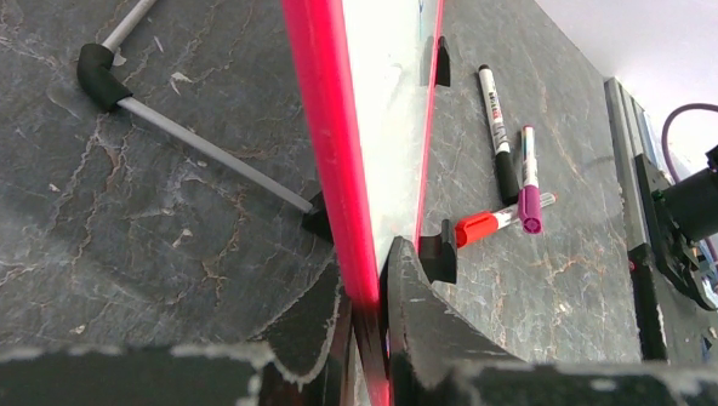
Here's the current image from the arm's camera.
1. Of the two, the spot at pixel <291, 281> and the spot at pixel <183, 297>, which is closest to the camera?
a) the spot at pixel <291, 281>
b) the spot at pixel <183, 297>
b) the spot at pixel <183, 297>
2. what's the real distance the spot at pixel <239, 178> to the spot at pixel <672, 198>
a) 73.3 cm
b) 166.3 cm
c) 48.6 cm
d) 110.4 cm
c) 48.6 cm
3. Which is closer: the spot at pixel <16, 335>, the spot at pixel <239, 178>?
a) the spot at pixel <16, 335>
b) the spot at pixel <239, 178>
a) the spot at pixel <16, 335>
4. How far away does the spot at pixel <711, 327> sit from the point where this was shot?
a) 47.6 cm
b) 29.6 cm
a) 47.6 cm
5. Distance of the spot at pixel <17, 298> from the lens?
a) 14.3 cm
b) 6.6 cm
a) 14.3 cm
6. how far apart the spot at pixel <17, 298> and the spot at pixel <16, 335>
1.0 cm
